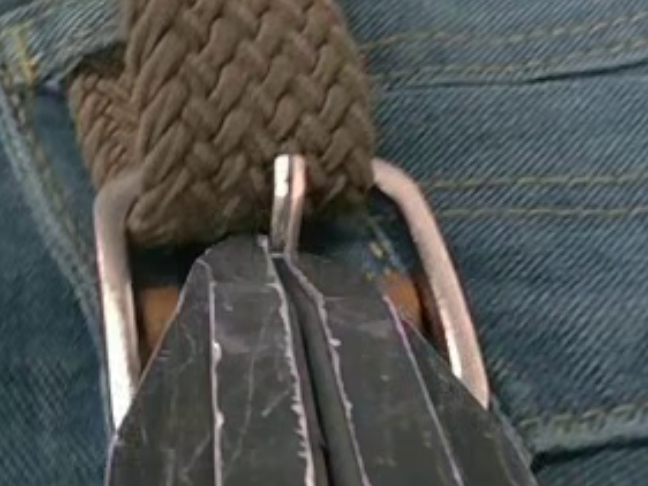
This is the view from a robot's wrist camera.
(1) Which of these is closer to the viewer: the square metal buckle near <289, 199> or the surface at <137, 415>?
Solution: the surface at <137, 415>
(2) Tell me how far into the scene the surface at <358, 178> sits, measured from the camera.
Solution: 9.9 centimetres
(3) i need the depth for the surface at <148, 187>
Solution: 9.7 centimetres
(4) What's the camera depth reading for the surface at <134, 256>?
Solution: 9.8 centimetres
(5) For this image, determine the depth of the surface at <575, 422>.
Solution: 10.1 centimetres
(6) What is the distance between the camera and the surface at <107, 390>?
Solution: 9.4 centimetres
